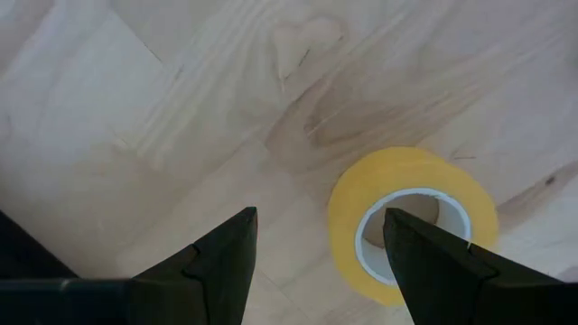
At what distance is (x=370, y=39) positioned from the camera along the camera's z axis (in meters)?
0.12

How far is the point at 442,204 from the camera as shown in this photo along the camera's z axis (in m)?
0.13

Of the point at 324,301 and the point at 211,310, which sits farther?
the point at 324,301

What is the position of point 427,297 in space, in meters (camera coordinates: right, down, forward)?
(0.037, 0.035, 0.078)

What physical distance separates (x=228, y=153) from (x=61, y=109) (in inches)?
3.28

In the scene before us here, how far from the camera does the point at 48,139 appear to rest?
0.473 ft

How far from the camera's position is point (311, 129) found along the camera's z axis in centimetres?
13.0

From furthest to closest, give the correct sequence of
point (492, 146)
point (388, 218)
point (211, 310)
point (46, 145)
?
point (46, 145) > point (492, 146) > point (388, 218) > point (211, 310)

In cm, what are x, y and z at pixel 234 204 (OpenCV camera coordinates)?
(-2.8, 1.9, 14.5)

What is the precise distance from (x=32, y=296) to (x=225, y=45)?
0.359 feet

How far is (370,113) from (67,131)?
145 mm

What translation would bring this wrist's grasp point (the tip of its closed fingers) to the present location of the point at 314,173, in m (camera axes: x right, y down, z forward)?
(0.001, -0.015, 0.027)

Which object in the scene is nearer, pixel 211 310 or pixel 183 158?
pixel 211 310

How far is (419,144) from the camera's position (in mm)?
127

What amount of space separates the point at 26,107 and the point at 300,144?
0.438 feet

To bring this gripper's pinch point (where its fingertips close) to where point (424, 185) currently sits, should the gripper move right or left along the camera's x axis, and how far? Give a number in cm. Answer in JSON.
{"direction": "right", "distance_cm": 4.1}

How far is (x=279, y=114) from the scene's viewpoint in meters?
0.13

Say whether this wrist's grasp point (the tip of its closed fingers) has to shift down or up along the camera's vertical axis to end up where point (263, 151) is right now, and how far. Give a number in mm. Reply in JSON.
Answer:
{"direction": "up", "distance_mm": 26}

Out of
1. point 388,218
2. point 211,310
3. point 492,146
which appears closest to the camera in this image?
point 211,310

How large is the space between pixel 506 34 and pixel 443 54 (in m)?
0.02

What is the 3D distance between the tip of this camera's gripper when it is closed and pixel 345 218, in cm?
1.5

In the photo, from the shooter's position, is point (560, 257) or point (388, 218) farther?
point (560, 257)

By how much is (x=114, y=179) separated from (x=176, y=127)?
0.149 ft

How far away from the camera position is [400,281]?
9.3 cm

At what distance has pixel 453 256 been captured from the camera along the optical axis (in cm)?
6.7

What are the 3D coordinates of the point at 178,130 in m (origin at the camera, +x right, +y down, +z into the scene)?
(-0.053, -0.017, 0.136)

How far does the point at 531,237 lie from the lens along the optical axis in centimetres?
13.6
